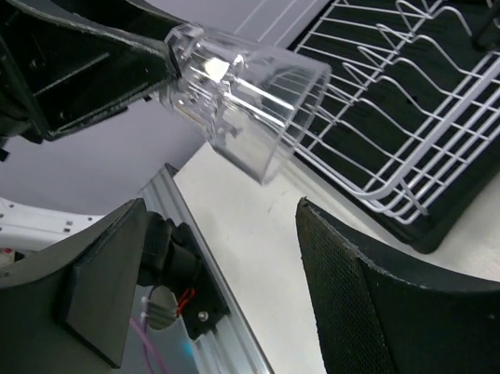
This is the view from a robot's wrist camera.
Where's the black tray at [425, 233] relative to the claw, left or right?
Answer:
Right
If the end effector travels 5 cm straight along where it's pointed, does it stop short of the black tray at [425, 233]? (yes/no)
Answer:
Yes
